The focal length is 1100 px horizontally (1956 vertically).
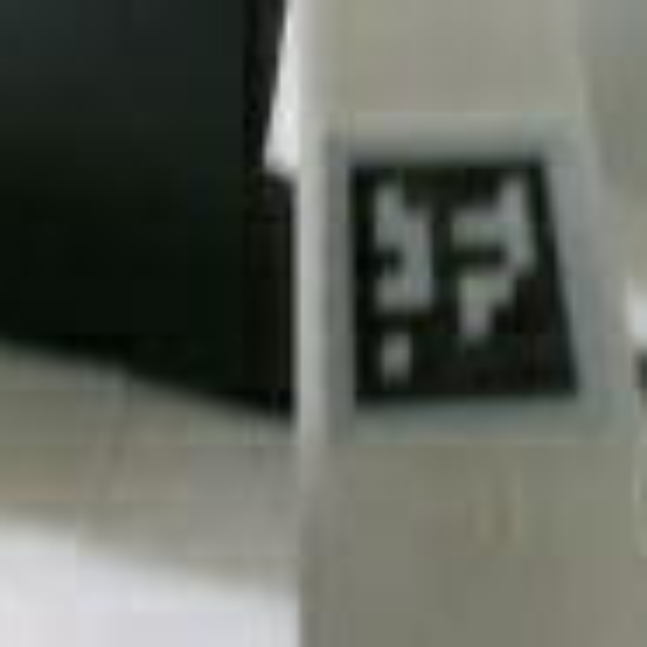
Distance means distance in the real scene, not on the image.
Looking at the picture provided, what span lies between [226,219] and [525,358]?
98mm

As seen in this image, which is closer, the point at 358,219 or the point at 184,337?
the point at 358,219

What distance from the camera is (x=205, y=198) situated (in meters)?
0.187

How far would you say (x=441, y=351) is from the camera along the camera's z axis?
3.83 inches

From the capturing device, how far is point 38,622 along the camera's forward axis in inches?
6.71

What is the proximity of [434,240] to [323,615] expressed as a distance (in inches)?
1.10

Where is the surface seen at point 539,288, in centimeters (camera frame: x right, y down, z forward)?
(2.0, -0.2, 10.1)

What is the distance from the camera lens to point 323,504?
0.090 meters

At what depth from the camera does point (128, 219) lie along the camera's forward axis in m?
0.189

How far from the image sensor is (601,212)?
10.5 centimetres

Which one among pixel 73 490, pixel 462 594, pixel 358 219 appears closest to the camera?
pixel 462 594

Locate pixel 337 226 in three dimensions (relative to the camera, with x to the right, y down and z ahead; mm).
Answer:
(1, -5, 105)

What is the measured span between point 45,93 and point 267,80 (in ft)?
0.119

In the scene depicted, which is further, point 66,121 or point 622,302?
point 66,121

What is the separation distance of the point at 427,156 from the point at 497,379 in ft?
0.064

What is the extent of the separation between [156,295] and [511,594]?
116mm

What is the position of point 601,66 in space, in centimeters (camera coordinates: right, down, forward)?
(4.5, -2.3, 17.3)

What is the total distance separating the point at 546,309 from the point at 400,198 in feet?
0.053

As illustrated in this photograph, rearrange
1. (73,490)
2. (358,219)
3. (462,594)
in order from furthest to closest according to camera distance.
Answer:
(73,490) → (358,219) → (462,594)

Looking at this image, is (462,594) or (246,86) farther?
(246,86)

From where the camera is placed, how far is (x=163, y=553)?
0.170m

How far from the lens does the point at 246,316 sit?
19.2cm

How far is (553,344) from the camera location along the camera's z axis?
9.7 centimetres
